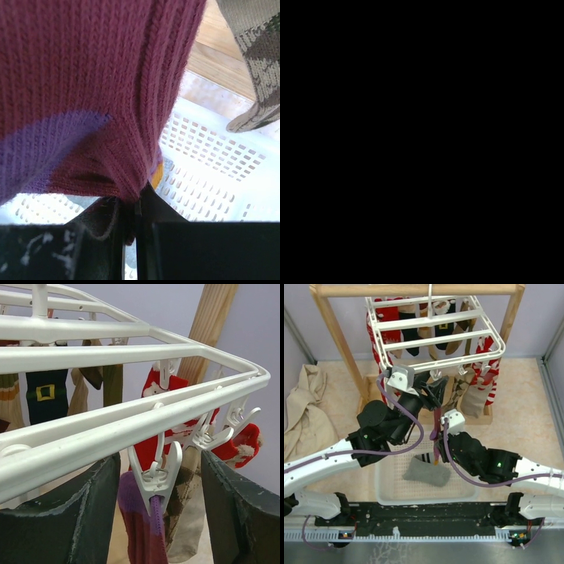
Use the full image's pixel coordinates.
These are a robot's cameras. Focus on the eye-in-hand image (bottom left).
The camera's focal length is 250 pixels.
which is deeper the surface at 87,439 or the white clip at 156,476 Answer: white clip at 156,476
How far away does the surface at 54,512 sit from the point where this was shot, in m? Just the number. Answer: 0.06
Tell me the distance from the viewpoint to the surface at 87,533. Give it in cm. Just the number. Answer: 8
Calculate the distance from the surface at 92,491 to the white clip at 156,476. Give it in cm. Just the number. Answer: 10
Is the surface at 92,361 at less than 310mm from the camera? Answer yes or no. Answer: yes
